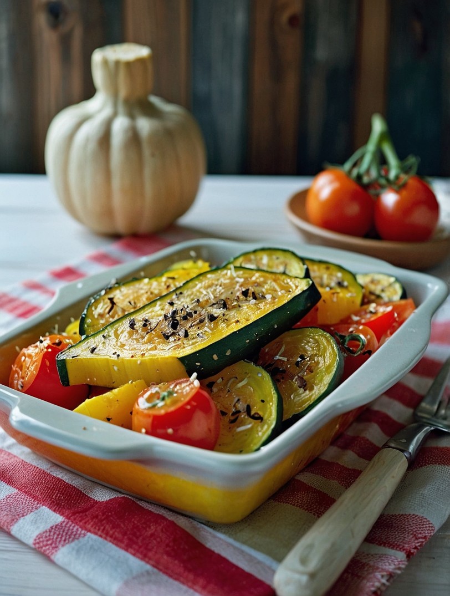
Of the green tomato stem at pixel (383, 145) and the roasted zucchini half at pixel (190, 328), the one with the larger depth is the green tomato stem.
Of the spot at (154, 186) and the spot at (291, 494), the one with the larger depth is the spot at (154, 186).
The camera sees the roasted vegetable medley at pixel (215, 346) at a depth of 51cm.
